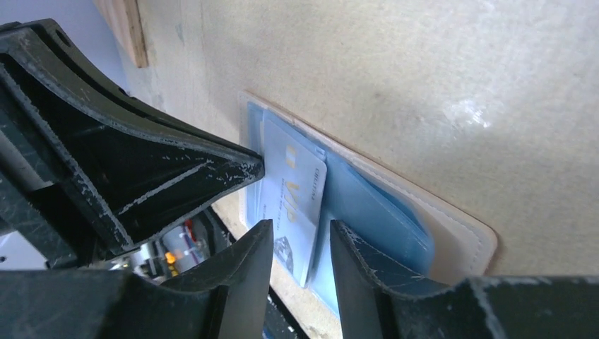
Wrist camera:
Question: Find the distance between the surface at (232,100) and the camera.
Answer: Roughly 21.0 cm from the viewpoint.

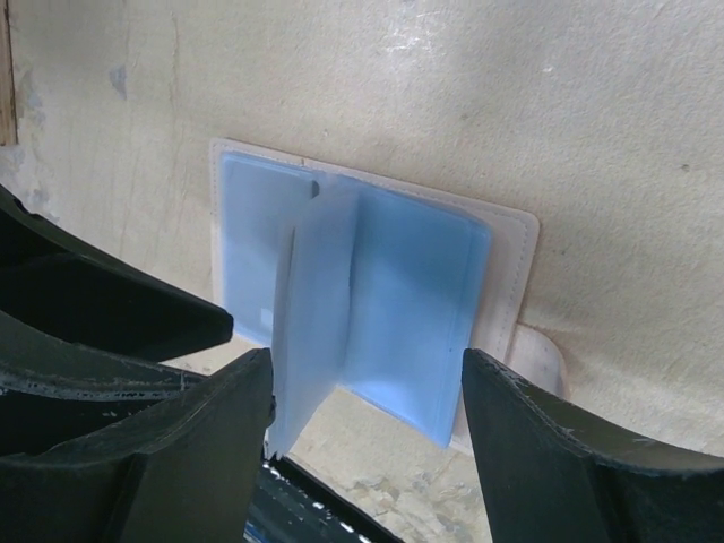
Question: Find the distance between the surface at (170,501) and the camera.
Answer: Roughly 7.3 cm from the viewpoint.

